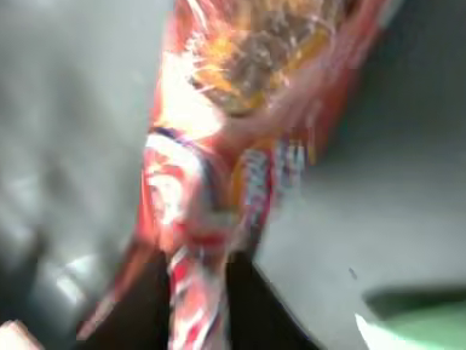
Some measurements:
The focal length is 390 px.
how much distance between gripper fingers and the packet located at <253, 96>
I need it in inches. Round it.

2 in

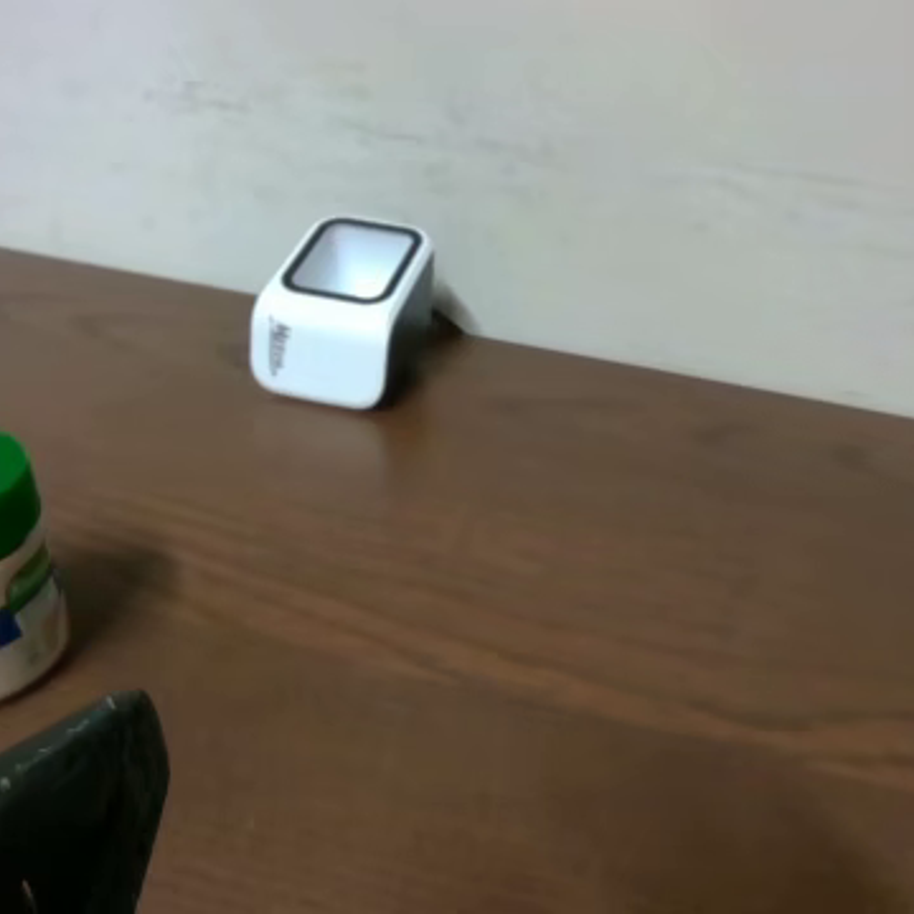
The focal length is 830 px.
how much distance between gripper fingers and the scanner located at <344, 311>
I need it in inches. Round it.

17 in

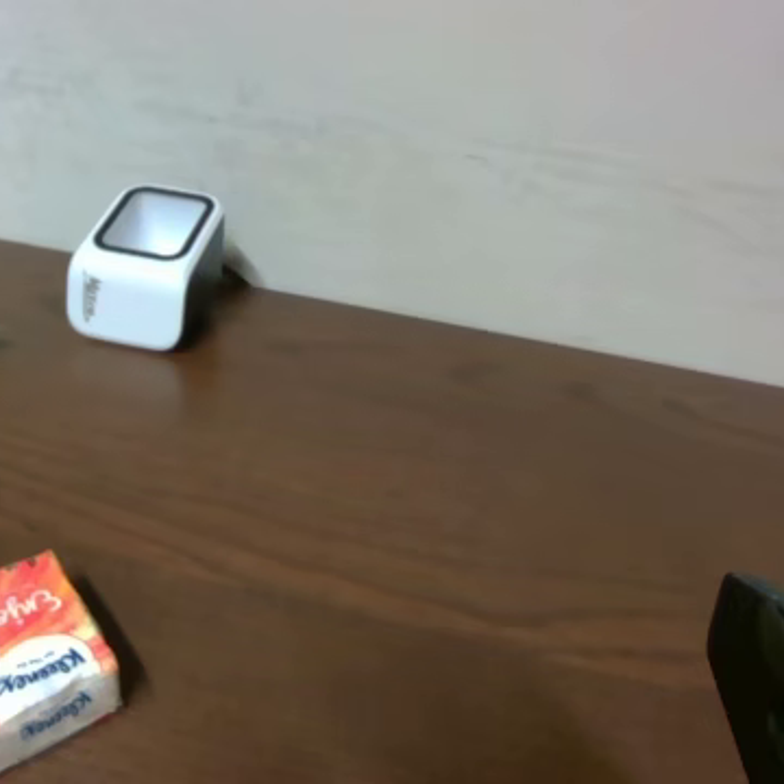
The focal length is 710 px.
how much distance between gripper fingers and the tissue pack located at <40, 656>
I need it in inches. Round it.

7 in

